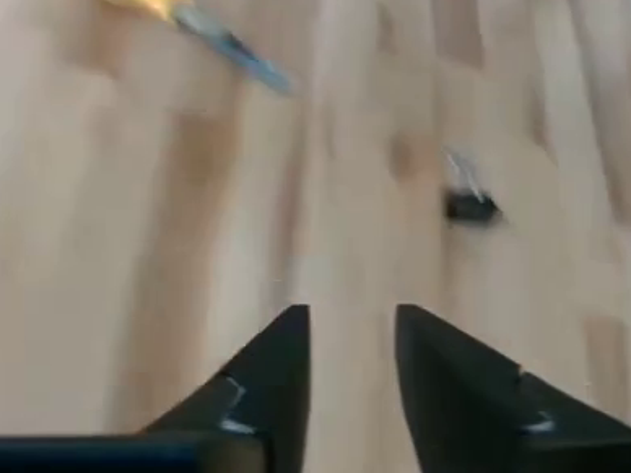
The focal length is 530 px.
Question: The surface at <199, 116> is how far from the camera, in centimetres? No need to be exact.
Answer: I'd estimate 34cm.

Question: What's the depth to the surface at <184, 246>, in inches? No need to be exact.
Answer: Roughly 12in.

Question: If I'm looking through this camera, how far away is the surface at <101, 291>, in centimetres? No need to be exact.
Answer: The depth is 28cm.

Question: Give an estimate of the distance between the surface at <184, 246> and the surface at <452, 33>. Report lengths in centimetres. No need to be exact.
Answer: They're about 28cm apart.

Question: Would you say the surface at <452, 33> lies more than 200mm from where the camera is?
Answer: Yes

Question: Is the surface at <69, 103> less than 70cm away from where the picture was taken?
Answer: Yes

